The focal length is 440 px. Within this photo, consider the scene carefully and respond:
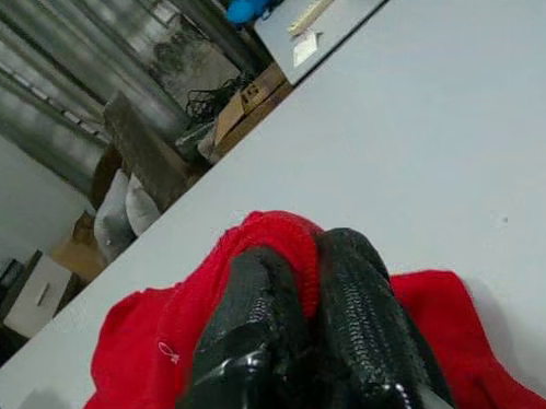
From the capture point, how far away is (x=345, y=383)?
0.061m

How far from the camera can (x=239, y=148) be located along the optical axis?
734 millimetres

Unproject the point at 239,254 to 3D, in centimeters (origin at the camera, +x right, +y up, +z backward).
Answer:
(-0.6, -0.9, -8.1)

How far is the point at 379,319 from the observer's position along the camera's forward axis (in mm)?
64

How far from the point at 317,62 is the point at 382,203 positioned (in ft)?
1.382

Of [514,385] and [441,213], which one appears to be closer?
[514,385]

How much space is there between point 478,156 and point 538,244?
3.73 inches

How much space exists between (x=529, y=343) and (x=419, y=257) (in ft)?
0.304

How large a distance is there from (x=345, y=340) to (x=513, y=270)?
218 millimetres

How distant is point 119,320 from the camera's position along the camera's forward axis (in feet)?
1.733

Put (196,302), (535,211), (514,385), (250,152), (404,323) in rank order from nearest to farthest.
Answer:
(404,323), (196,302), (514,385), (535,211), (250,152)

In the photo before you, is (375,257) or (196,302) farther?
(196,302)

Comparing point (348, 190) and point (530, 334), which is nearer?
point (530, 334)

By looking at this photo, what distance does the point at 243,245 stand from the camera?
9.0cm

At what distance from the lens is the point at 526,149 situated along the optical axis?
29.2cm

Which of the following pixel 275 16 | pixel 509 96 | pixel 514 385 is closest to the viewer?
pixel 514 385

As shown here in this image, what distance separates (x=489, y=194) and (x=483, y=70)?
14.9cm

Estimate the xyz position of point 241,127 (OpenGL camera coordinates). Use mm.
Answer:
(-106, 254, -1451)

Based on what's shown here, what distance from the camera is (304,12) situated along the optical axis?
92.2cm

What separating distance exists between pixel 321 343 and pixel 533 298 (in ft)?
0.665

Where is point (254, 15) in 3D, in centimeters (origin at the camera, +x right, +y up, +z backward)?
(-6.1, 60.3, -140.5)

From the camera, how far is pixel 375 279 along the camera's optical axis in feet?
0.238

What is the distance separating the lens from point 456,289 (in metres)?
0.243
